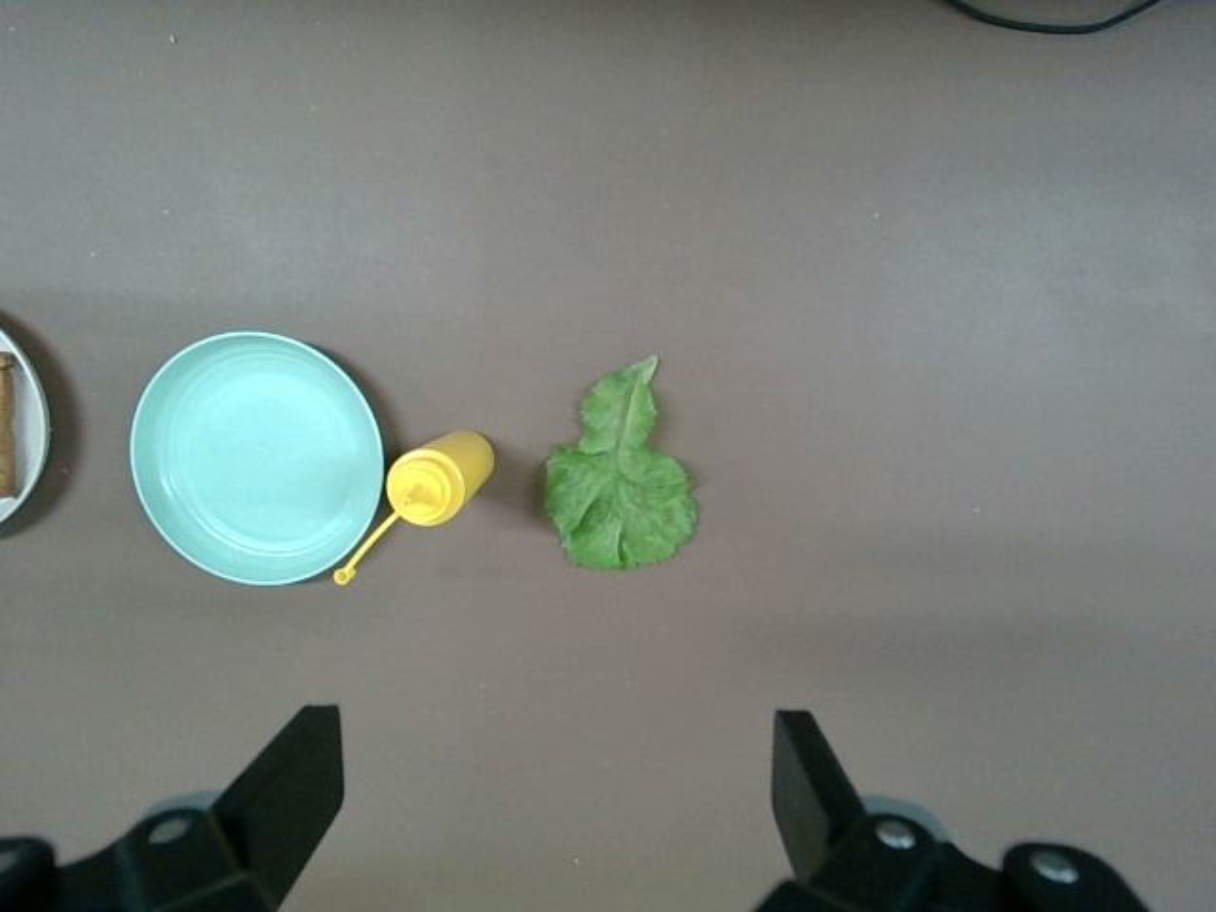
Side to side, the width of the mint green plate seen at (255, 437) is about 19.8 centimetres.
